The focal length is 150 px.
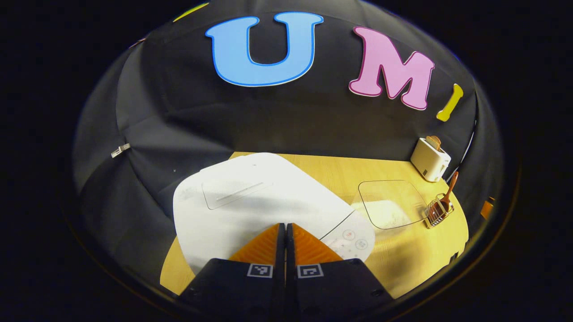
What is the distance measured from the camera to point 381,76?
10.99 inches

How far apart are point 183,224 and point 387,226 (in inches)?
18.71

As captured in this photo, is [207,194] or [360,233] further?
[207,194]

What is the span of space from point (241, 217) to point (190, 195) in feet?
0.335

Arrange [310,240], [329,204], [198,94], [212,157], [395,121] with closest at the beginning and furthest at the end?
[310,240] < [329,204] < [198,94] < [395,121] < [212,157]

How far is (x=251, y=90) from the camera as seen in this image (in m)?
0.368

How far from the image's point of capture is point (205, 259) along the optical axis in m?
0.109

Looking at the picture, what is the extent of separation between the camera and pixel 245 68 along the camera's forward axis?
0.304 m

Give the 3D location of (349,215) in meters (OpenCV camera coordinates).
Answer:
(0.084, 0.075, 0.165)

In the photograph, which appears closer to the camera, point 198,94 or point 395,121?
point 198,94

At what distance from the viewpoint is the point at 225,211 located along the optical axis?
6.76 inches

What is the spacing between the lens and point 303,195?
0.647ft

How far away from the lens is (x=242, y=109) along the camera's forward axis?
426 millimetres

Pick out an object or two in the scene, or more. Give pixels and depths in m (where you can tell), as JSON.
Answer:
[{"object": "rice container", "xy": [389, 203], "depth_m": 0.369}, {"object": "toaster", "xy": [430, 158]}, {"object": "white rice cooker", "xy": [250, 205], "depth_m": 0.181}, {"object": "holder", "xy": [438, 210]}, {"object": "button panel", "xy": [351, 236], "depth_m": 0.140}]

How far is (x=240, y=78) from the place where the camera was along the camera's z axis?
0.329m

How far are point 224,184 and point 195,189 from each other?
5.3 cm

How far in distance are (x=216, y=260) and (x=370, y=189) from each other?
437 mm

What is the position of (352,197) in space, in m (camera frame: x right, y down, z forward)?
(0.229, 0.123, 0.444)
